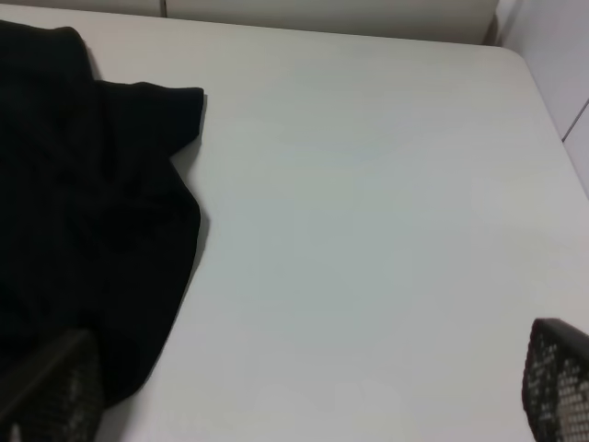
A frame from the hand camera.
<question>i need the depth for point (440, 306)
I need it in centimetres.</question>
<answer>I'd estimate 42.8 centimetres.</answer>
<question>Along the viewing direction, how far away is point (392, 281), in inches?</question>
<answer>About 17.3 inches.</answer>
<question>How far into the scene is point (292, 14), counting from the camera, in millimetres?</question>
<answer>688 millimetres or so.</answer>
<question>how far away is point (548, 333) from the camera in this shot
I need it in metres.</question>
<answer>Depth: 0.118 metres.</answer>
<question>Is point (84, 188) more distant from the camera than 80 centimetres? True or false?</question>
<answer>False.</answer>
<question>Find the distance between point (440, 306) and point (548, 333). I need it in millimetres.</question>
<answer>It's about 317 millimetres.</answer>
